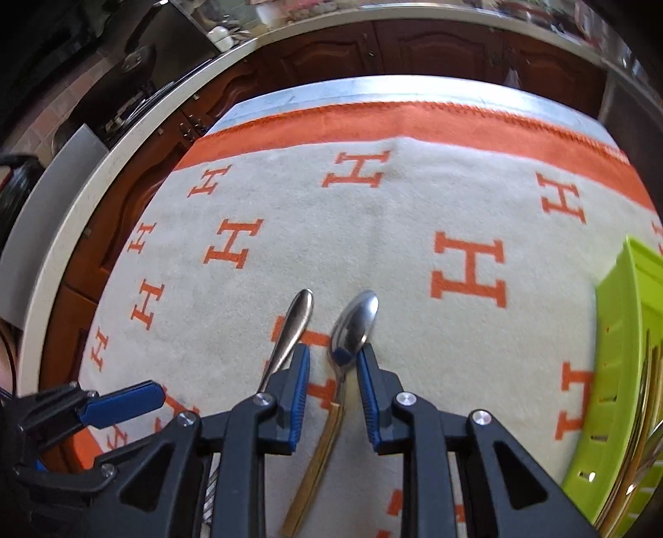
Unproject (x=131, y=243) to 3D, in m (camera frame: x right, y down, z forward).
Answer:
(-0.268, -0.055, 0.256)

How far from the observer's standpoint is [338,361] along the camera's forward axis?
0.126 metres

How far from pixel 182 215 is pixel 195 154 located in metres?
0.143

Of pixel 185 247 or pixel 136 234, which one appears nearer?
pixel 185 247

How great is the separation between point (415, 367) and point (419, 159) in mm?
155

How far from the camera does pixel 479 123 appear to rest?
182 millimetres

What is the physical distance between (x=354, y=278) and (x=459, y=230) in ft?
0.243

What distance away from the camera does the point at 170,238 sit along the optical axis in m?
0.225

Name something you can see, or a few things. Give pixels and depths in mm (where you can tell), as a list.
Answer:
- fork handle (294, 323): 143 mm
- gold-handled spoon (356, 323): 129 mm
- lime green utensil tray (621, 339)

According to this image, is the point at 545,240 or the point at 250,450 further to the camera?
the point at 545,240

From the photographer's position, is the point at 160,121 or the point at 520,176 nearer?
the point at 520,176

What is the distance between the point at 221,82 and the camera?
439mm

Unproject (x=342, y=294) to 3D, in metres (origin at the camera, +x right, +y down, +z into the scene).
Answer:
(0.005, 0.005, 0.147)

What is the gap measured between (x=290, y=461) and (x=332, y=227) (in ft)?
0.487

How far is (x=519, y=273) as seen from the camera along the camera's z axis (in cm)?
12.1

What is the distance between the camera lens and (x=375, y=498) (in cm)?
9.3

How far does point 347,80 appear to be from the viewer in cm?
29.8

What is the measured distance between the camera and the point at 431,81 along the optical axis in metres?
0.246
